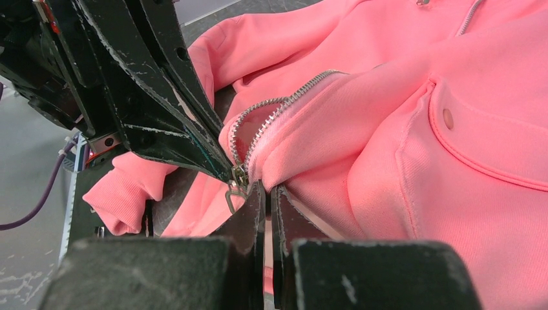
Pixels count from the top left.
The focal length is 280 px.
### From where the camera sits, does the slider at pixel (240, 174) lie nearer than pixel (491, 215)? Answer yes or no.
yes

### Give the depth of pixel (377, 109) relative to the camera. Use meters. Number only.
0.173

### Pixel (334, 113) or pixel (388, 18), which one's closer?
pixel (334, 113)

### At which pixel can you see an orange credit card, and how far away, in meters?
orange credit card not found

